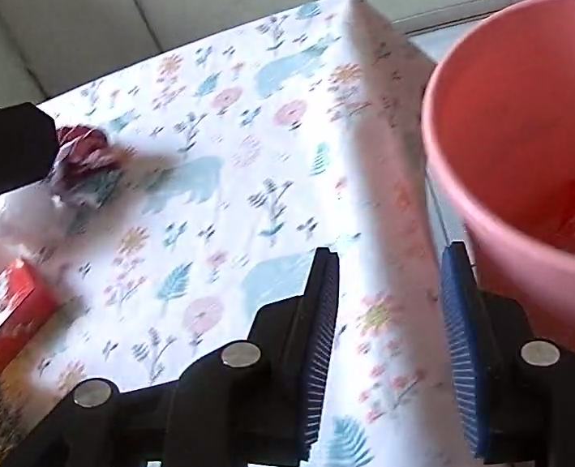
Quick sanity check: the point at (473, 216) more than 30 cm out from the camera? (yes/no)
no
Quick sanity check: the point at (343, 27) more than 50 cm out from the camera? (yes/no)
no
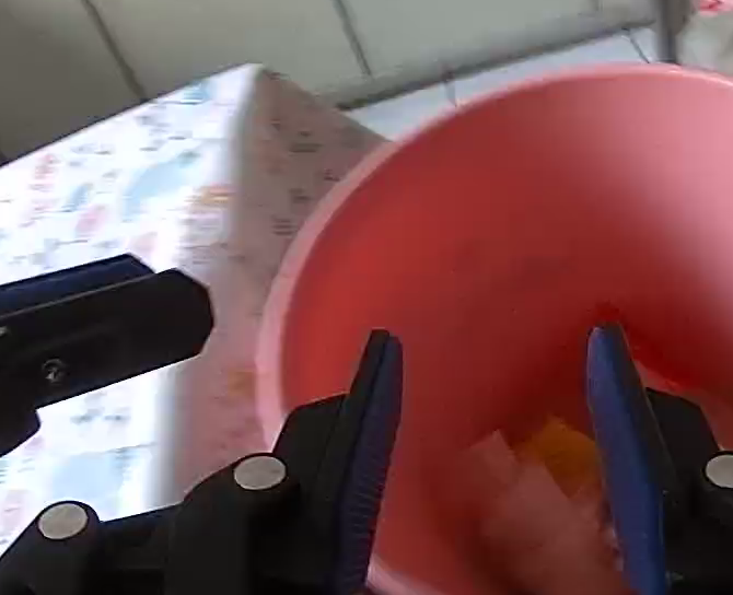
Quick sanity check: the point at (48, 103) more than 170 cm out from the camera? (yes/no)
no
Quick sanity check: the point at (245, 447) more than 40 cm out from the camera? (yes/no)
no
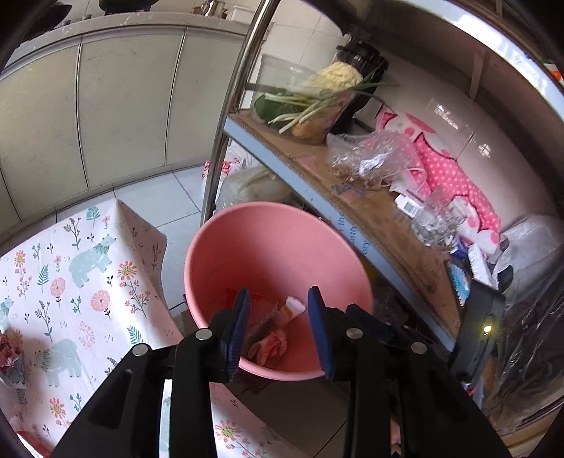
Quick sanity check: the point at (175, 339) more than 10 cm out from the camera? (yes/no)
yes
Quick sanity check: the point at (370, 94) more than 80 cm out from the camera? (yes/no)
no
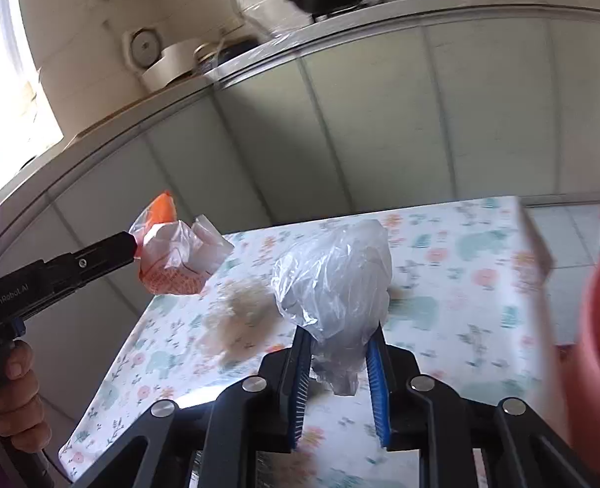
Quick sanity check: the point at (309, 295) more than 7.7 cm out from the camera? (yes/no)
yes
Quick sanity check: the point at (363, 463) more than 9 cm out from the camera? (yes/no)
yes
